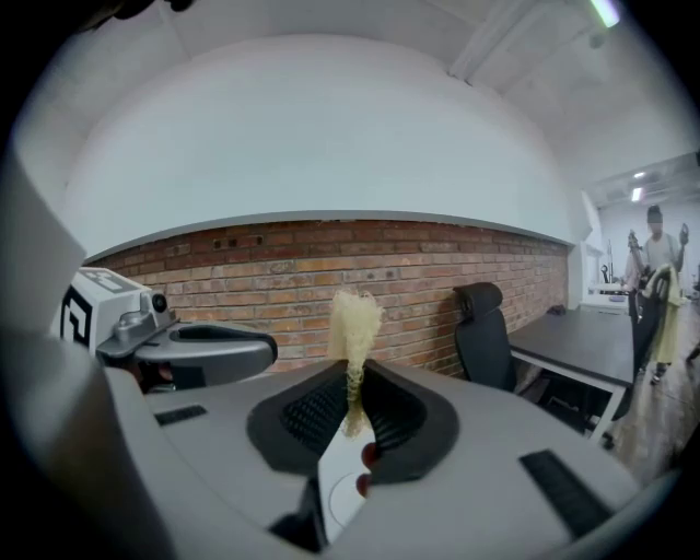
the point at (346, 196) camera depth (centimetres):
52.5
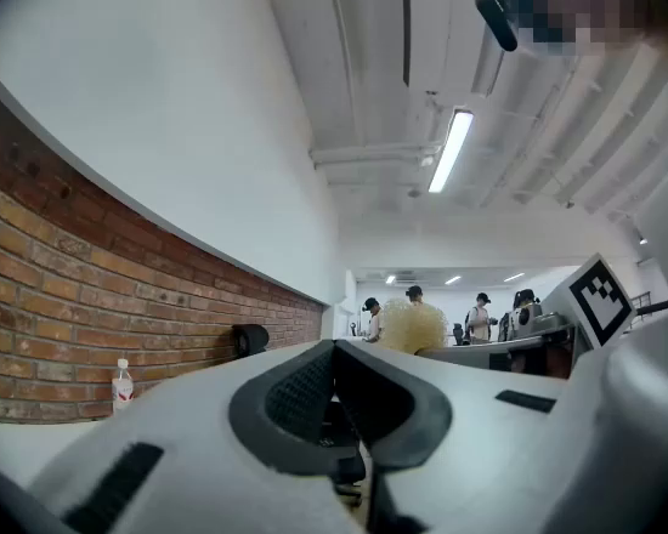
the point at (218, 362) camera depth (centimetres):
81.2
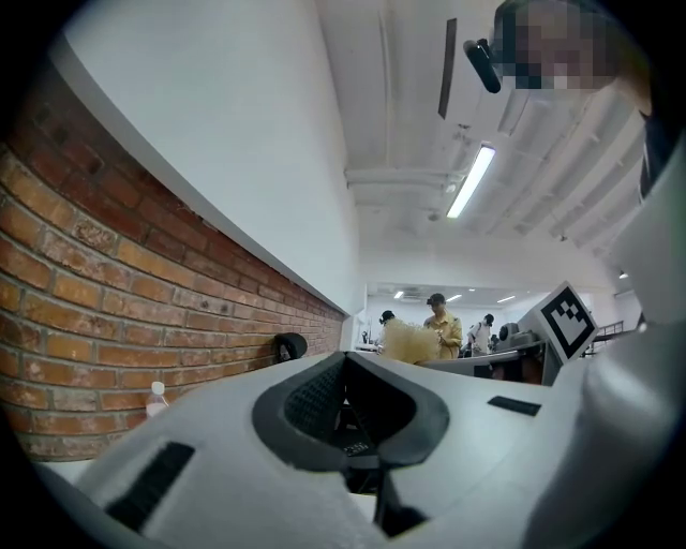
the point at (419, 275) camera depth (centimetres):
309.2
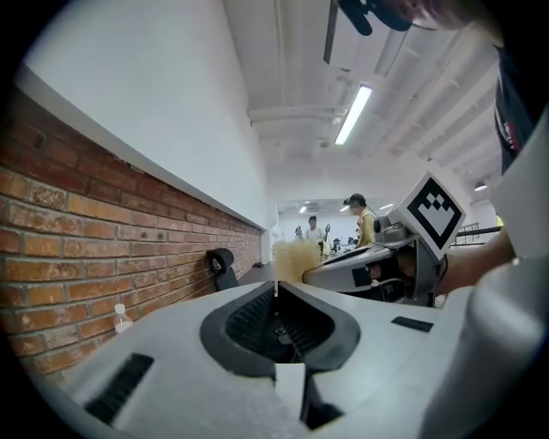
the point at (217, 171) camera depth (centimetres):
74.8
